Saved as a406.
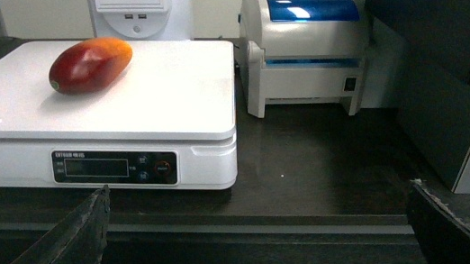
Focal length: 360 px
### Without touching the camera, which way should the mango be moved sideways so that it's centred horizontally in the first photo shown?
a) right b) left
a

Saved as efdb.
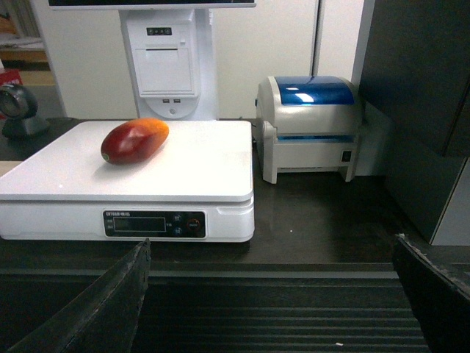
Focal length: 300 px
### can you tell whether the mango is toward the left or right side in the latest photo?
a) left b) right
a

